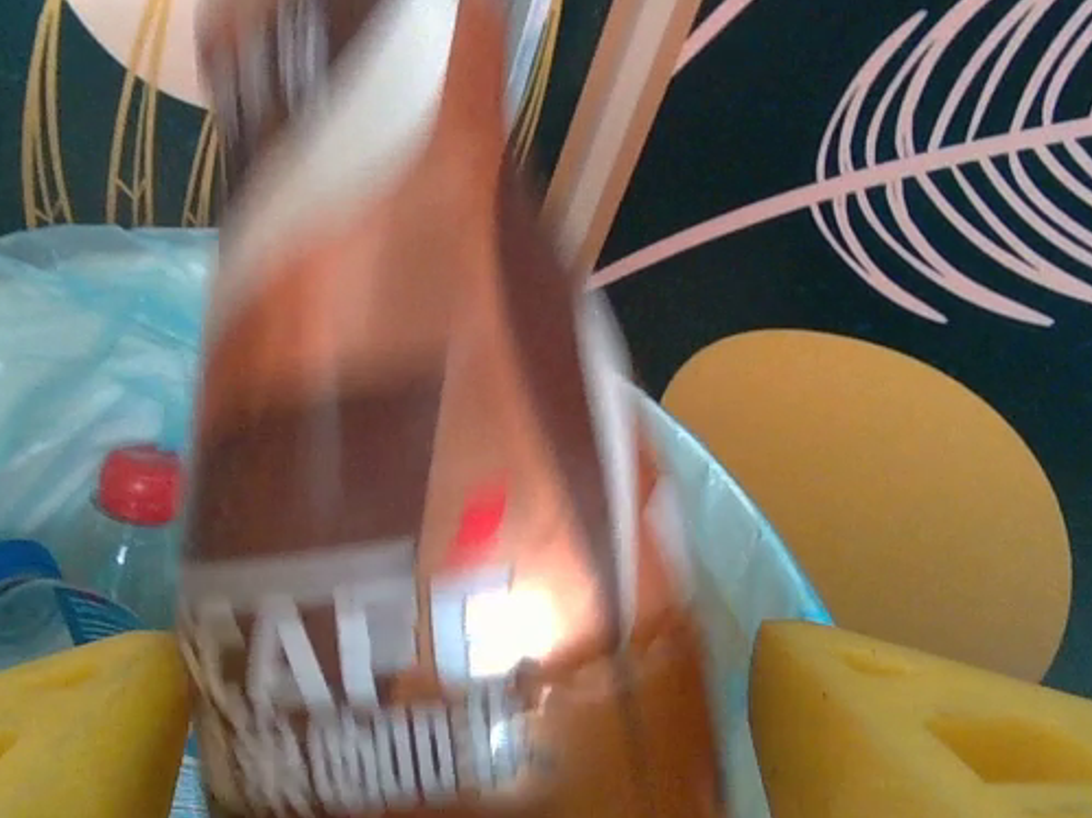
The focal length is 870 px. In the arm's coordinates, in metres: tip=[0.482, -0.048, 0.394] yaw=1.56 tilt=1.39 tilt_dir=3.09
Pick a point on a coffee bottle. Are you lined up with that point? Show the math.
Coffee bottle: at (443, 641)
Where the gripper would land, going straight down: (464, 673)
Gap right in the picture ≈ -0.006 m
Gap up in the picture ≈ -0.009 m, after correcting for the viewing angle (in raw pixels, the point is above the landing spot)
Picture right, in the arm's axes = (cos(yaw), sin(yaw)) = (cos(1.56), sin(1.56)) = (0.011, 1.000)
Picture up, in the arm's axes = (-sin(yaw), cos(yaw)) = (-1.000, 0.011)
Move = gap right · picture right + gap up · picture up = -0.006 · (0.011, 1.000) + (-0.009) · (-1.000, 0.011) = (0.009, -0.006) m
Target = tip + move = (0.482, -0.048) + (0.009, -0.006) = (0.491, -0.054) m
Length of the move = √(0.009² + (-0.006)²) = 0.011 m
Lined up (within 0.02 m)? 0.011 < 0.02, so yes
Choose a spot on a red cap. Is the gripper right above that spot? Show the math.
Red cap: at (136, 488)
Where the gripper would land, going straight down: (464, 673)
Gap right in the picture ≈ -0.077 m
Gap up in the picture ≈ 0.146 m
Picture right, in the arm's axes = (cos(yaw), sin(yaw)) = (cos(1.56), sin(1.56)) = (0.011, 1.000)
Picture up, in the arm's axes = (-sin(yaw), cos(yaw)) = (-1.000, 0.011)
Move = gap right · picture right + gap up · picture up = -0.077 · (0.011, 1.000) + 0.146 · (-1.000, 0.011) = (-0.147, -0.075) m
Target = tip + move = (0.482, -0.048) + (-0.147, -0.075) = (0.335, -0.123) m
Length of the move = √((-0.147)² + (-0.075)²) = 0.165 m
Lined up (within 0.02 m)? 0.165 ≥ 0.02, so no
